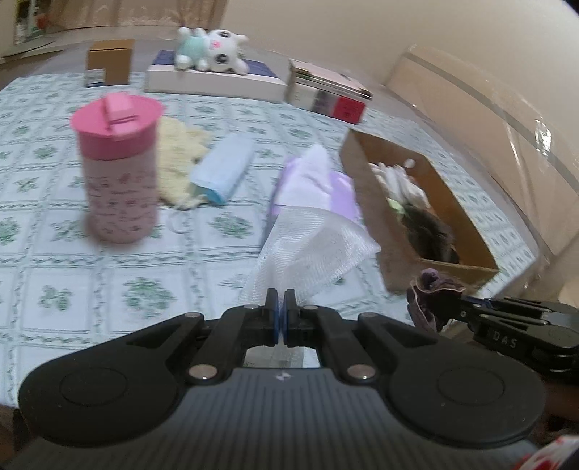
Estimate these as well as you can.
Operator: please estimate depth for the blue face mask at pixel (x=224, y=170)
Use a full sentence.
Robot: From where the picture was taken, the blue face mask at pixel (x=224, y=170) is about 35.7 centimeters away.
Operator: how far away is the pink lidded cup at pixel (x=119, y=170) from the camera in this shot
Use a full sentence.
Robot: From the lens, the pink lidded cup at pixel (x=119, y=170) is about 20.2 centimeters away.
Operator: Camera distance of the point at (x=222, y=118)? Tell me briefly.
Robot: The depth at the point at (x=222, y=118) is 52.1 centimeters.
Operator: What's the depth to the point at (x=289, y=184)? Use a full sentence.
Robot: Measured from the camera, the point at (x=289, y=184) is 29.7 centimeters away.
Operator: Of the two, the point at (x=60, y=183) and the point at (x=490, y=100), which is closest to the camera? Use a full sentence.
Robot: Looking at the point at (x=60, y=183) and the point at (x=490, y=100), what sits nearer the lens is the point at (x=60, y=183).
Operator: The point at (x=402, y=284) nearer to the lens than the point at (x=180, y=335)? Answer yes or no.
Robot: No.
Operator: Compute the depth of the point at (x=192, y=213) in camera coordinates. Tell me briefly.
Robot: The depth of the point at (x=192, y=213) is 31.9 centimeters.
